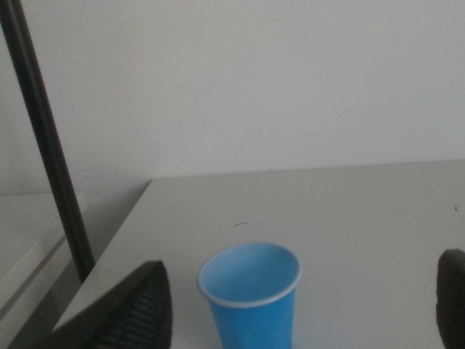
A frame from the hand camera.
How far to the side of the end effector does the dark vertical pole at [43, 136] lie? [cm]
left by 24.9 cm

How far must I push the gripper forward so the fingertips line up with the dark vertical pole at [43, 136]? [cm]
31.9 cm

